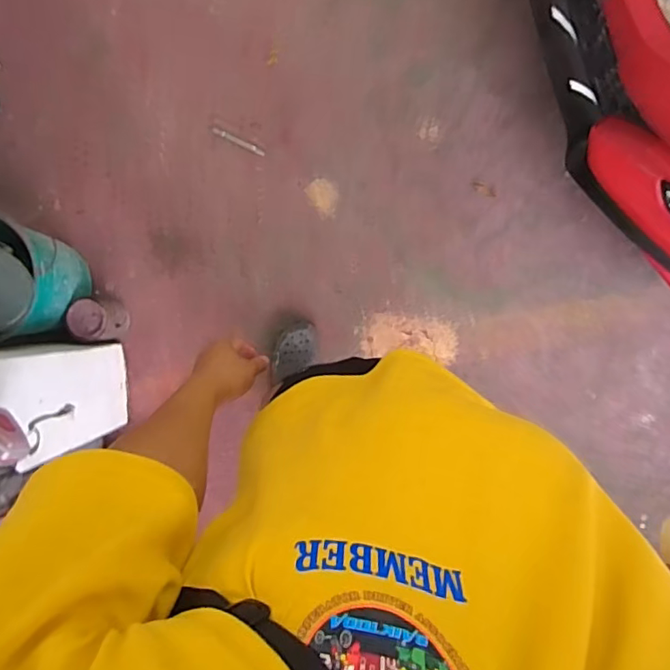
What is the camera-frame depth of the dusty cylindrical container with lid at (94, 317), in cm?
135.6
